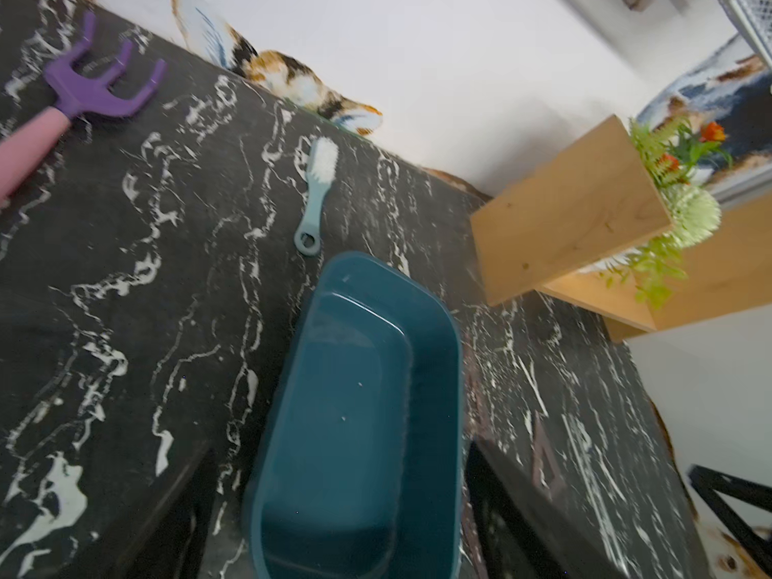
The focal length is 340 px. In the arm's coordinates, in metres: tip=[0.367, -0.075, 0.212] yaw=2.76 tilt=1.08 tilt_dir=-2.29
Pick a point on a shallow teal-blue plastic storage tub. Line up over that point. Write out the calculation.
Shallow teal-blue plastic storage tub: at (353, 490)
Going straight down, the gripper lands at: (192, 466)
Error right in the image ~ 0.134 m
Error up in the image ~ -0.016 m
Image right, in the arm's axes = (cos(yaw), sin(yaw)) = (cos(2.76), sin(2.76)) = (-0.928, 0.372)
Image up, in the arm's axes = (-sin(yaw), cos(yaw)) = (-0.372, -0.928)
Move = error right * image right + error up * image up = 0.134 * (-0.928, 0.372) + (-0.016) * (-0.372, -0.928) = (-0.118, 0.065) m
Goal = tip + move = (0.367, -0.075) + (-0.118, 0.065) = (0.249, -0.010) m
Distance to move = sqrt((-0.118)**2 + 0.065**2) = 0.135 m
Lined up before the move (within 0.02 m)? 0.135 >= 0.02, so no
